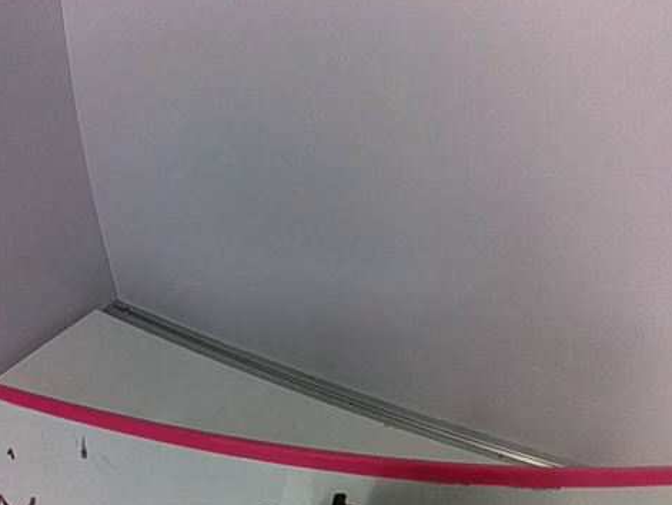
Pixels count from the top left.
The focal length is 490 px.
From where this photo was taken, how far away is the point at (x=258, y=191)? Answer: roughly 513 millimetres
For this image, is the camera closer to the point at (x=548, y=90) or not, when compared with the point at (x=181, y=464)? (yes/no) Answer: no
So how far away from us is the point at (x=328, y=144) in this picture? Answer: roughly 449 millimetres
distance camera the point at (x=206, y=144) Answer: roughly 520 millimetres
